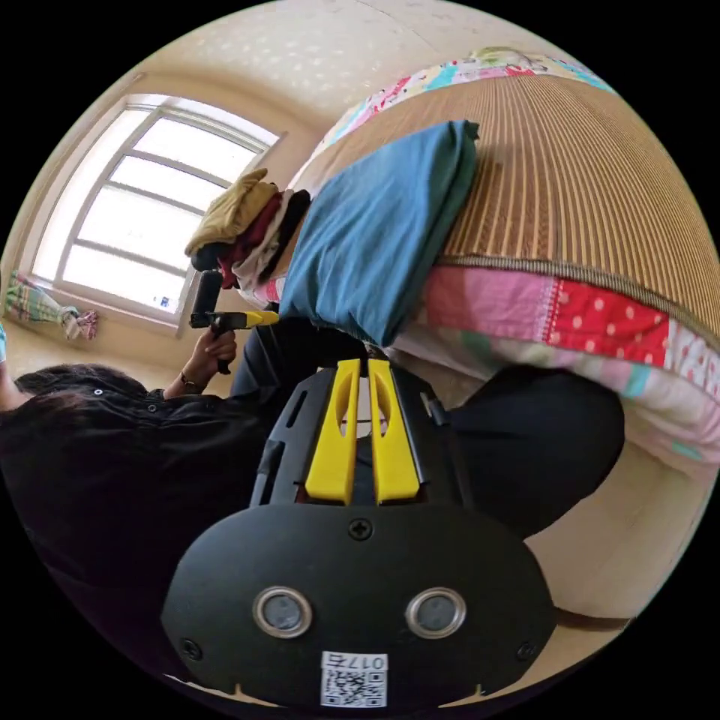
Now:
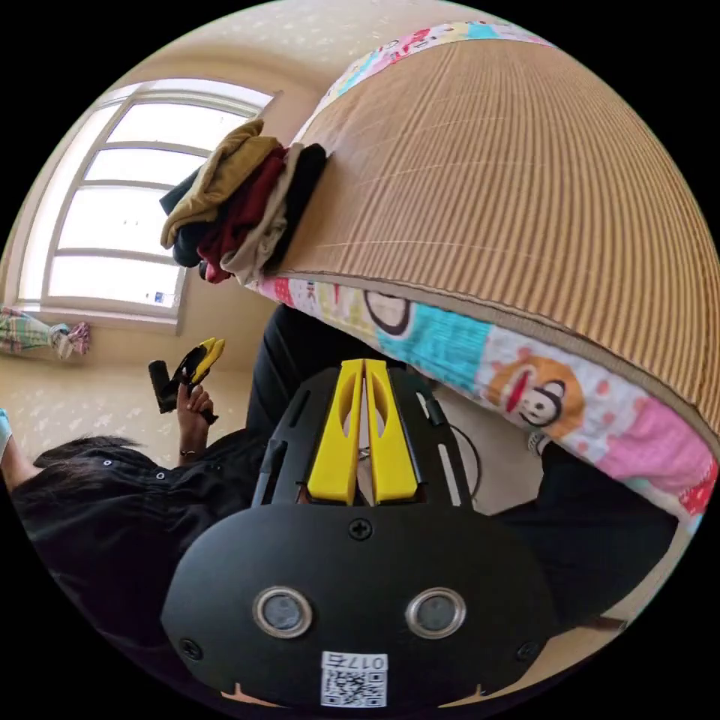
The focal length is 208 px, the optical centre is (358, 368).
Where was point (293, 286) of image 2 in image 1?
[279, 284]
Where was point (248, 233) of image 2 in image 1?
[253, 250]
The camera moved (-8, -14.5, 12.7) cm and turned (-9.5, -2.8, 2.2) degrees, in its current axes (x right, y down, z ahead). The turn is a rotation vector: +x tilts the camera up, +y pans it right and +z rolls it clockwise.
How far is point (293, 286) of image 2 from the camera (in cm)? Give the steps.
Match in image 1: (279, 284)
Lens distortion: too large to triangulate
Depth ≈ 30.7 cm
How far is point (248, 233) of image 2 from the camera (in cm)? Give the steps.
Match in image 1: (253, 250)
Lens distortion: too large to triangulate
Depth ≈ 30.3 cm
